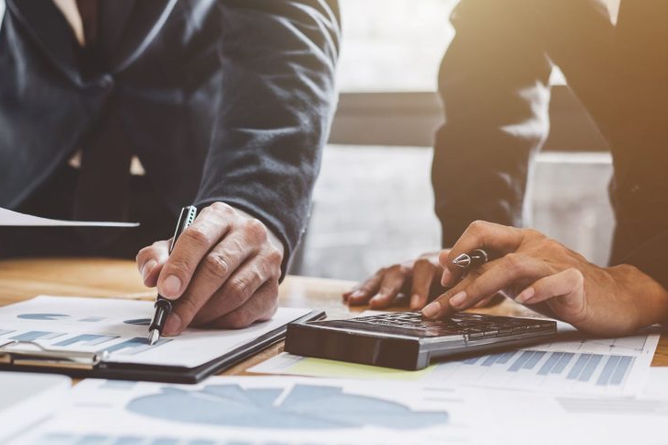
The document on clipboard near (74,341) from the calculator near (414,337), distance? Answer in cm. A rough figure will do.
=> 21 centimetres
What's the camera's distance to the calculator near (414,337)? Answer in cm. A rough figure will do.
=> 70 centimetres
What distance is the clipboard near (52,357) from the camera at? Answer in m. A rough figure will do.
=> 0.66 metres
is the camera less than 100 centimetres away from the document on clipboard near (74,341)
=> yes
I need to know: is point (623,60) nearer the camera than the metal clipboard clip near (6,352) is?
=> no
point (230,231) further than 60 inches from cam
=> no
